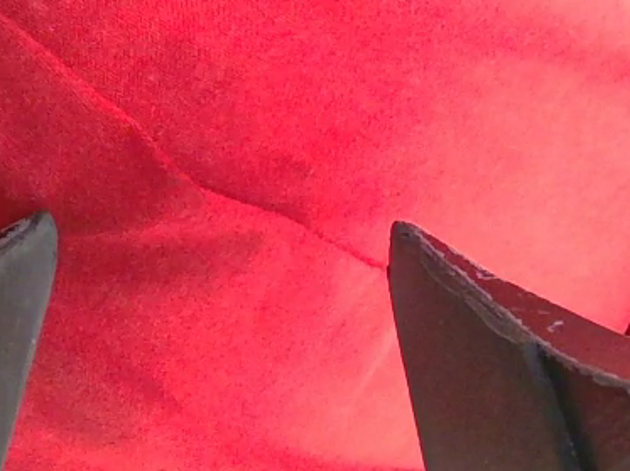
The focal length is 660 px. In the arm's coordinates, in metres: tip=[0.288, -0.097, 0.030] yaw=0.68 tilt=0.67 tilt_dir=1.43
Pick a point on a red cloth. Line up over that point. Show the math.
Red cloth: pixel (235, 7)
Going straight down, the gripper lands at: (189, 205)
Offset right in the image ~ 0.015 m
Offset up in the image ~ 0.046 m
Image right, in the arm's axes = (cos(yaw), sin(yaw)) = (cos(0.68), sin(0.68)) = (0.778, 0.629)
Image up, in the arm's axes = (-sin(yaw), cos(yaw)) = (-0.629, 0.778)
Move = offset right * image right + offset up * image up = 0.015 * (0.778, 0.629) + 0.046 * (-0.629, 0.778) = (-0.017, 0.045) m
New position = tip + move = (0.288, -0.097) + (-0.017, 0.045) = (0.271, -0.052) m
Length of the move = sqrt((-0.017)**2 + 0.045**2) = 0.048 m
Lined up before the move (within 0.02 m)? 0.048 >= 0.02, so no
